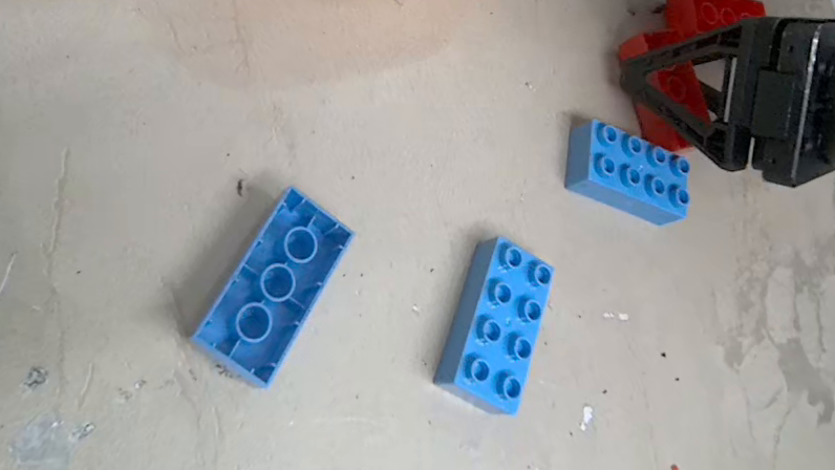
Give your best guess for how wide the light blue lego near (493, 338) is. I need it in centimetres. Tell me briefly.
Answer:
I'd say 3.5 cm.
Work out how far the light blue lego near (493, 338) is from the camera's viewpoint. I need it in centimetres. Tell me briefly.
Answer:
Roughly 29.2 cm from the viewpoint.
